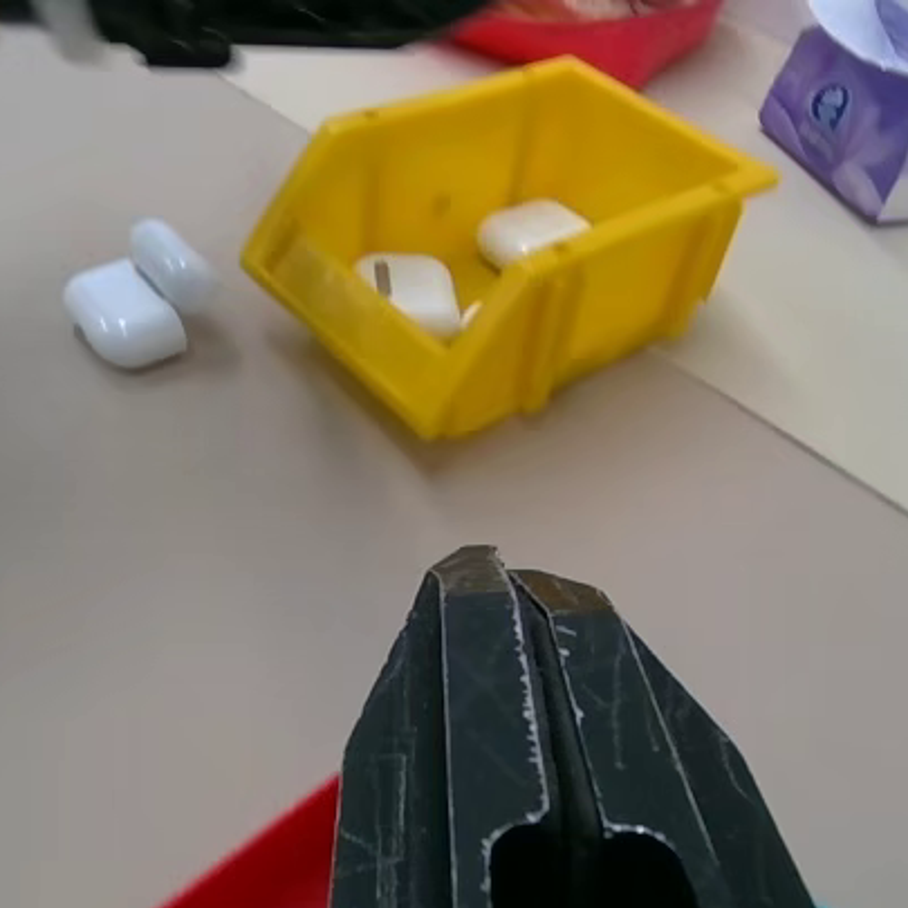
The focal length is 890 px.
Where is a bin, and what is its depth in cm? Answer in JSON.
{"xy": [575, 281], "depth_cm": 29.2}
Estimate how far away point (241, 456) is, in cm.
30.8
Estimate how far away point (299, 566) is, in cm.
28.0
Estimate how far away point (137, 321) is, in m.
0.32
